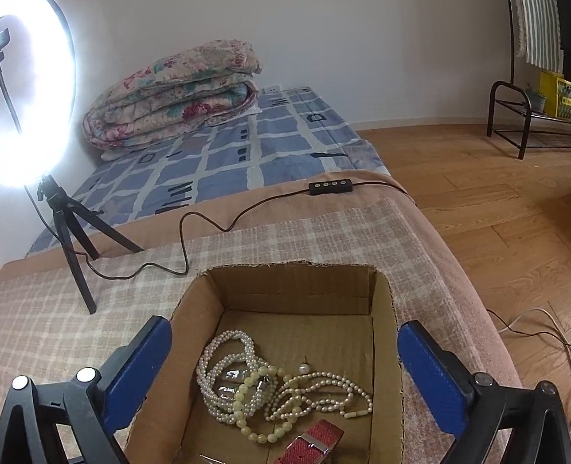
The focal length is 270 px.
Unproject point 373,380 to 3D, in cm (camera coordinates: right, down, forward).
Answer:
(7.4, 12.2, 19.3)

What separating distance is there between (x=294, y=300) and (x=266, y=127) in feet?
2.22

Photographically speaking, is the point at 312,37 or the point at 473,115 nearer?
the point at 312,37

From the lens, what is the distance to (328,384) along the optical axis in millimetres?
197

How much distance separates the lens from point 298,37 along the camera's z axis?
114.7 cm

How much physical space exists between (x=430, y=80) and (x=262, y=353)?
172.7 centimetres

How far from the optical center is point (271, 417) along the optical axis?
0.18 m

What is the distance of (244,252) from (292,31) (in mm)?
1311

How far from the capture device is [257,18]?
1.06m

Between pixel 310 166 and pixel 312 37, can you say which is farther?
pixel 312 37

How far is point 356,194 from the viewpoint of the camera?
0.41m

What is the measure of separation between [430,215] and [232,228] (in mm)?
726

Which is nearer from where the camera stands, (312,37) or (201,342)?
(201,342)

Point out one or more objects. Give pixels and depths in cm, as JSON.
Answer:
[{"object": "small pearl stud", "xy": [304, 368], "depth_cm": 21.2}, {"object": "red-strapped watch", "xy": [306, 455], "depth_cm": 11.7}, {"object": "open cardboard box", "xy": [293, 269], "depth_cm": 23.4}, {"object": "tripod", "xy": [60, 201], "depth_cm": 28.3}]

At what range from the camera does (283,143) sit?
0.67 metres

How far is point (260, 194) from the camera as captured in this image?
457 millimetres

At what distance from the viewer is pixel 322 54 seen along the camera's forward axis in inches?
47.90

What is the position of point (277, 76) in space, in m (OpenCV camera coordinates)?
(-0.039, -0.826, 1.279)
